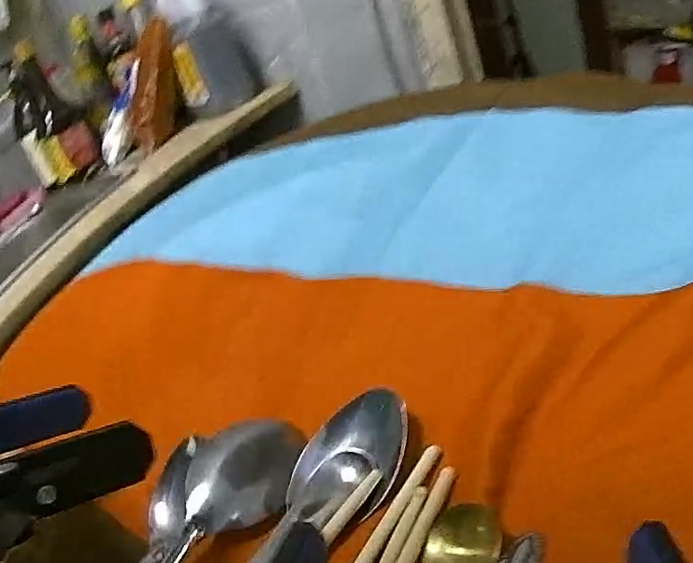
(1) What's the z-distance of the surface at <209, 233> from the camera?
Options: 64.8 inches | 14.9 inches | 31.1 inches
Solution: 14.9 inches
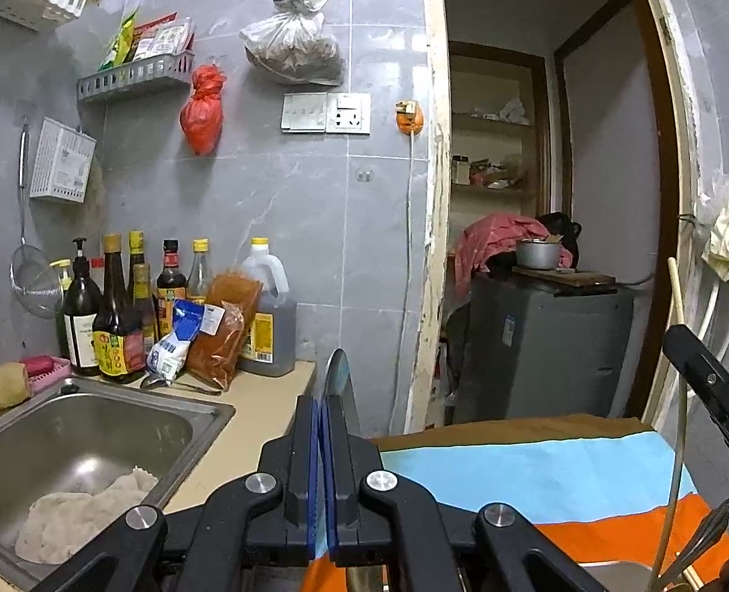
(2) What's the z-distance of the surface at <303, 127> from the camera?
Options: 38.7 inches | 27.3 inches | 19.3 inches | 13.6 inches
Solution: 27.3 inches
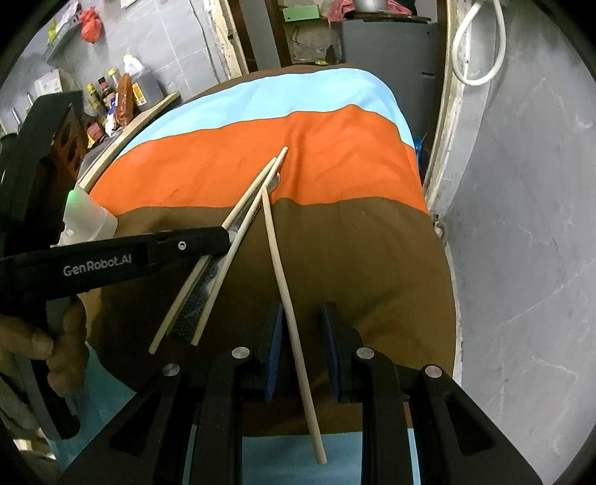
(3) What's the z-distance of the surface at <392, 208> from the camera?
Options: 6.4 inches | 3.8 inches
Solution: 6.4 inches
